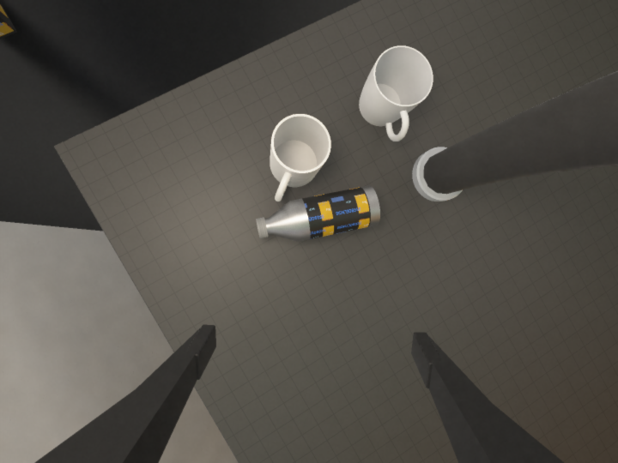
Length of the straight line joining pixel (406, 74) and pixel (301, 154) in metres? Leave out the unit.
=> 0.204
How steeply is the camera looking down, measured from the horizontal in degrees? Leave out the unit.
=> 82
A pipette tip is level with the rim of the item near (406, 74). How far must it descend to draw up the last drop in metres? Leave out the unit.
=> 0.096
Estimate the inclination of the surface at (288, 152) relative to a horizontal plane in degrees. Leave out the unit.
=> 0
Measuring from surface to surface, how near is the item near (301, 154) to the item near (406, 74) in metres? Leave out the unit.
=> 0.095
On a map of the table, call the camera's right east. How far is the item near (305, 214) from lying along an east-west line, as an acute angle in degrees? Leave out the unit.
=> 12
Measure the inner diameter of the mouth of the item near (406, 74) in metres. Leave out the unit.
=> 0.083
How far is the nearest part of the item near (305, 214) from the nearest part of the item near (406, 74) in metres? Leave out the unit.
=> 0.080
